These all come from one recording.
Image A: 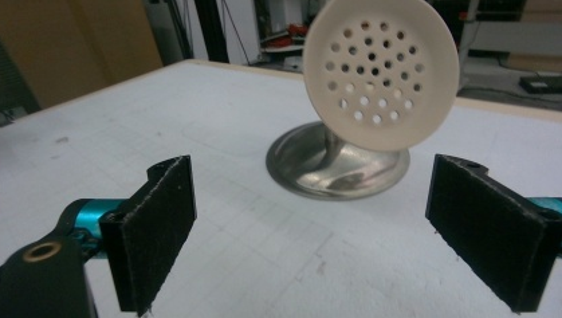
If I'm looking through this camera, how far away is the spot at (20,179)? 0.35 m.
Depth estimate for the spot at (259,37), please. 2.80 m.
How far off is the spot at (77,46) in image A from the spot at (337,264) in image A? 1.99 m.
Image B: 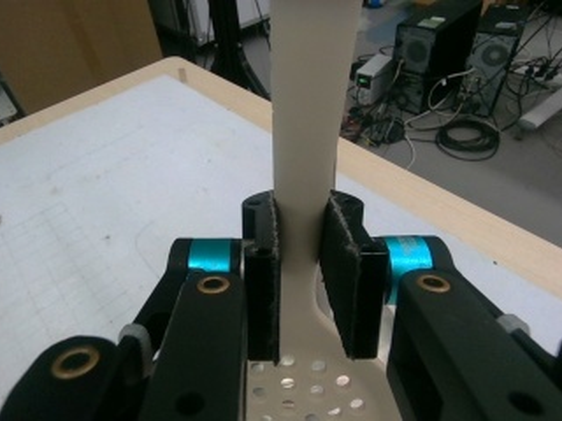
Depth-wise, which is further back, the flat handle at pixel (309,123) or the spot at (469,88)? The spot at (469,88).
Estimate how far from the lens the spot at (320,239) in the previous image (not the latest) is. 0.22 m.
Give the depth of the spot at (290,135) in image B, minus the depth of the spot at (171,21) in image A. -1.96 m.
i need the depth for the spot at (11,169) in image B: 0.50 m.
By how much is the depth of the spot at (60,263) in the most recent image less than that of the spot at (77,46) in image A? 1.25 m.
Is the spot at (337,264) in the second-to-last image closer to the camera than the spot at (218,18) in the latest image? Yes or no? Yes.
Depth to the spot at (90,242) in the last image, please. 0.40 m.
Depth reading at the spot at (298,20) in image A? 3.08 m.
